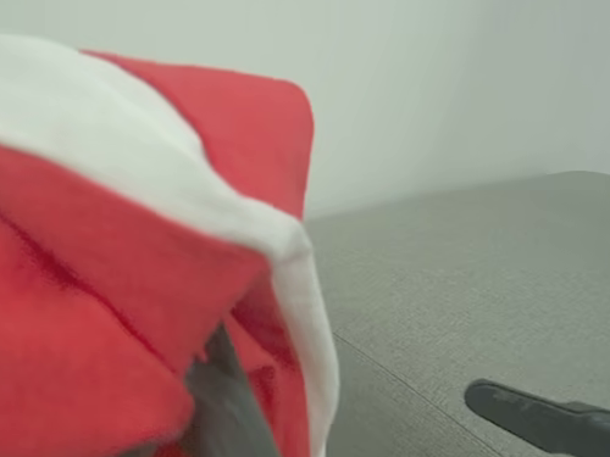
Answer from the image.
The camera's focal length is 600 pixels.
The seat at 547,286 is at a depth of 74.3 cm.
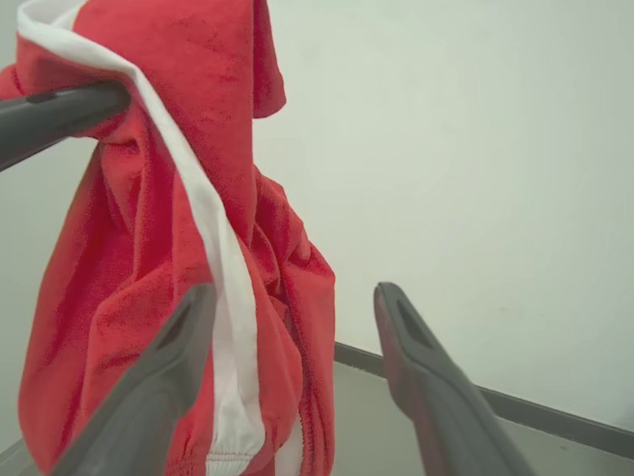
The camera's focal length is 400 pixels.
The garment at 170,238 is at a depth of 15.2 cm.
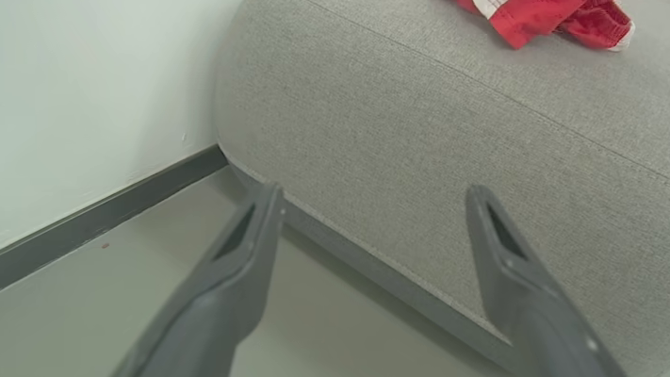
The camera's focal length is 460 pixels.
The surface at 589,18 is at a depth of 41.5 cm.
